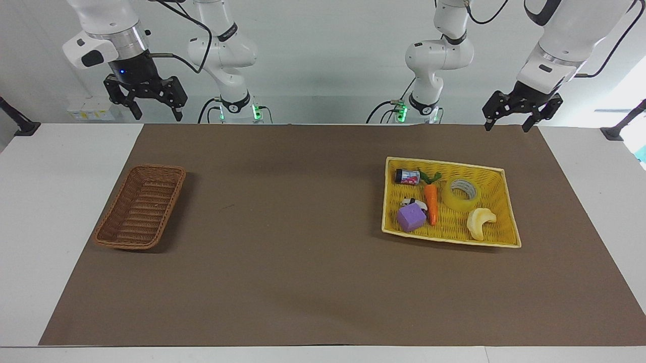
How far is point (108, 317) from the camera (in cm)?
81.1
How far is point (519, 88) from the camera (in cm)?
63.7
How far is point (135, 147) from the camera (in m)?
1.166
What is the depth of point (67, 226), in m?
0.963
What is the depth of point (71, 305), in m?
0.826
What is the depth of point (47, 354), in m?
0.762
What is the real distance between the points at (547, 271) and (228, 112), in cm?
127.0
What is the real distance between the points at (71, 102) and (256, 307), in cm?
189.1
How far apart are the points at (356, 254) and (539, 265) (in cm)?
53.8
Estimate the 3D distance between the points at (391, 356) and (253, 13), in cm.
153.7
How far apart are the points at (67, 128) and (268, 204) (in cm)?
88.5
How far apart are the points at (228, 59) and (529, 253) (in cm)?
117.9
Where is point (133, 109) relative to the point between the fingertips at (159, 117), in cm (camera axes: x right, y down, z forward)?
-4.3, -1.2, -2.6
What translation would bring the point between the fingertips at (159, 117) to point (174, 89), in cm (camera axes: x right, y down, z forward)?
6.9, -3.9, -7.4
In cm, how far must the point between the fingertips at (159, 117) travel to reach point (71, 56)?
20.6
